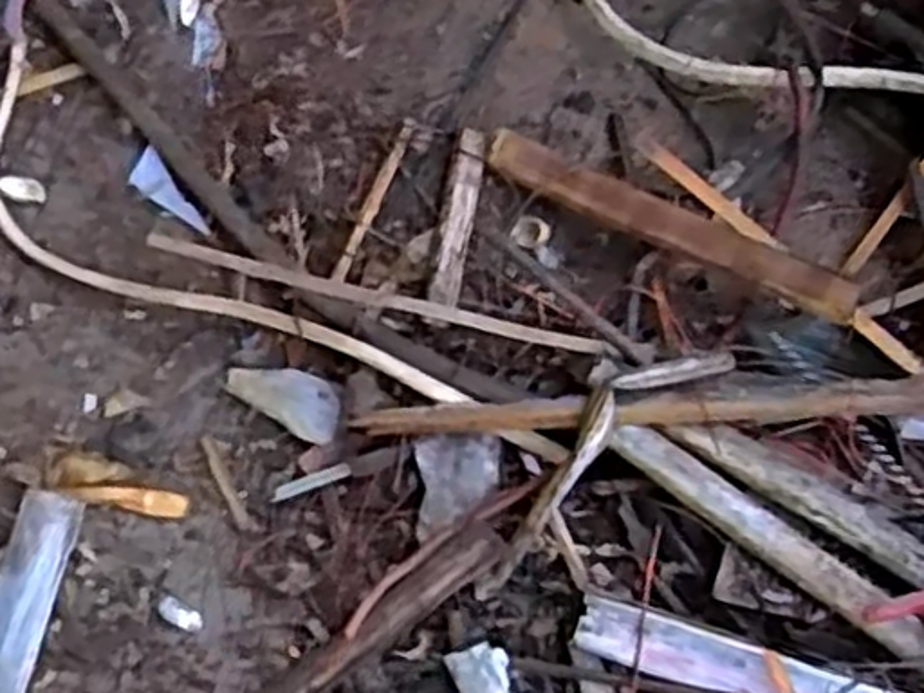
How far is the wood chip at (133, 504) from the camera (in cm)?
47.8
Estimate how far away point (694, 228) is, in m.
0.46
